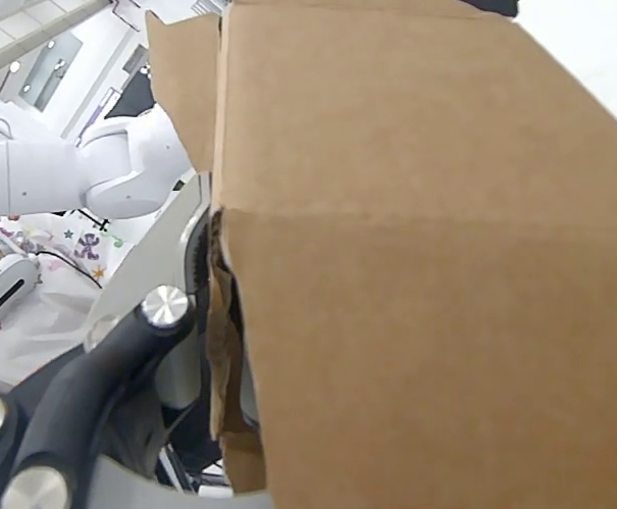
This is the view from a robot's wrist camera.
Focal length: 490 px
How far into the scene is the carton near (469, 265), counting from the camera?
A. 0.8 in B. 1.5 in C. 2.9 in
C. 2.9 in
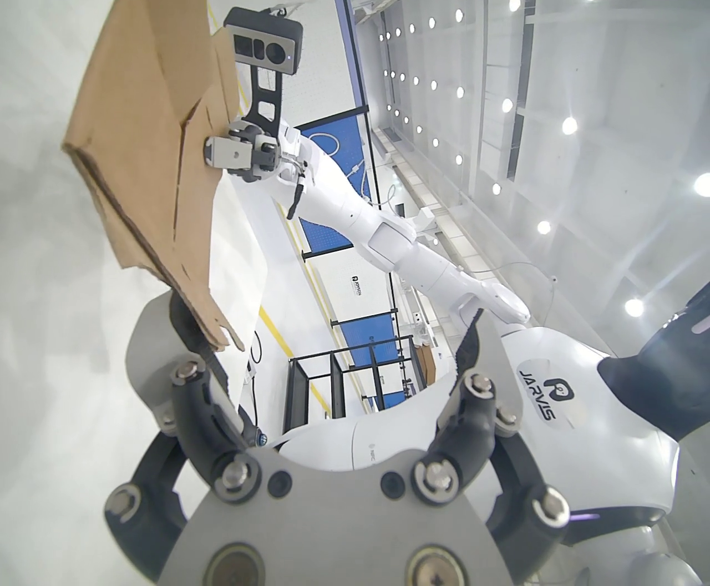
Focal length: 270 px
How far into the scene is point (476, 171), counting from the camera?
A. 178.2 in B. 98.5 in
A. 178.2 in
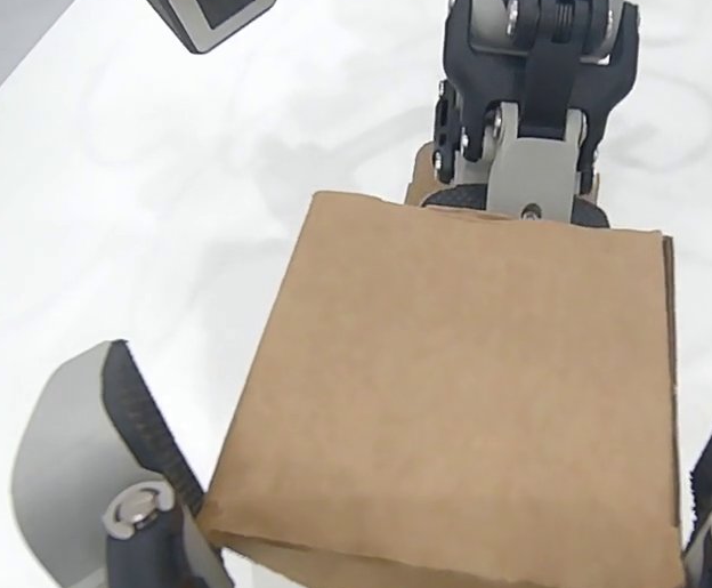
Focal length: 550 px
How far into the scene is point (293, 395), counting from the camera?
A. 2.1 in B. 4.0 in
B. 4.0 in
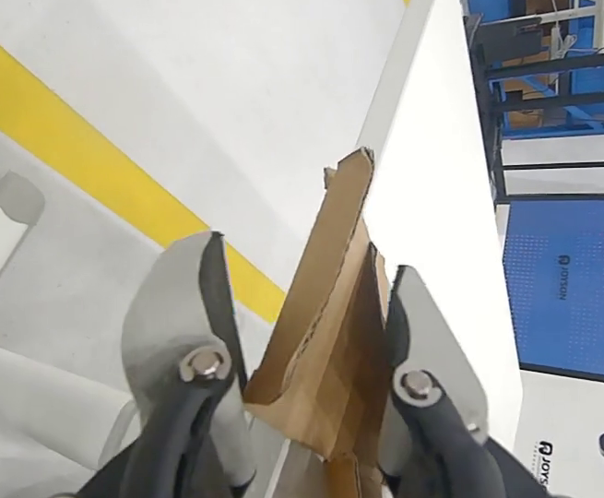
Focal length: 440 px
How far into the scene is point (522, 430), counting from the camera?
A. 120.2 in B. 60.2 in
A. 120.2 in
